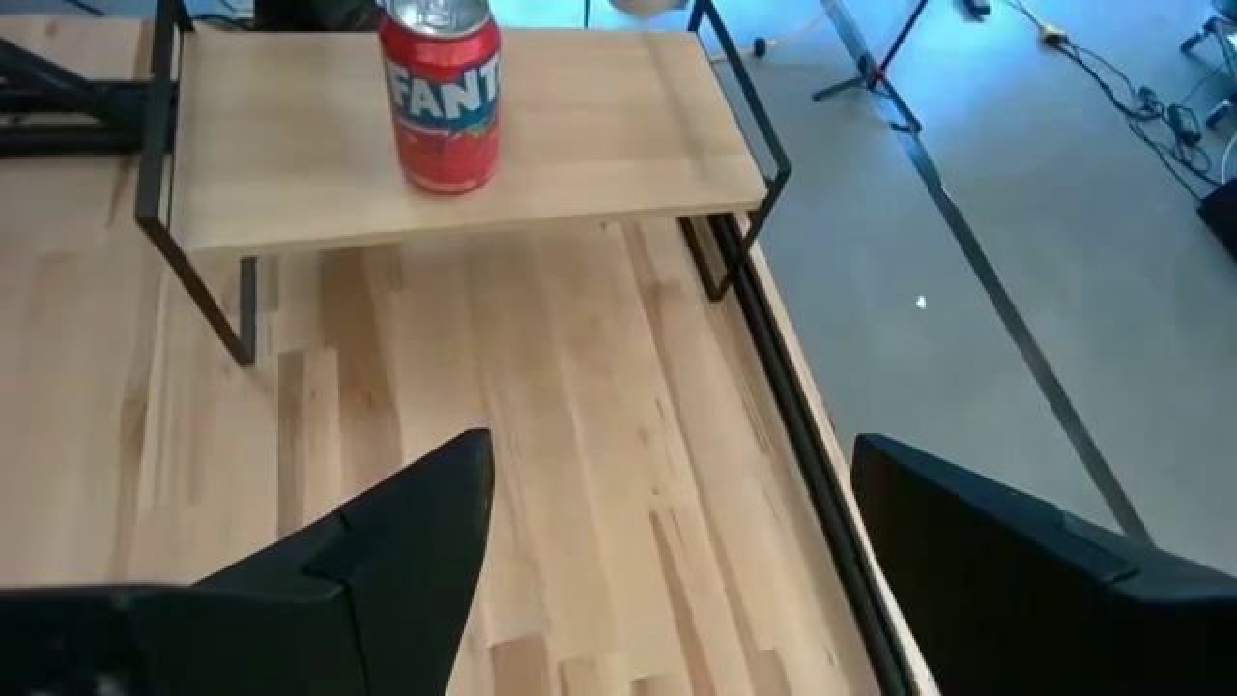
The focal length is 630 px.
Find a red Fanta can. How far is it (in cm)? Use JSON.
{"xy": [435, 31], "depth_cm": 32.2}
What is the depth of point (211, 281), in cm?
51.8
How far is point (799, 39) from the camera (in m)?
2.360
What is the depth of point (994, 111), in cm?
236.8
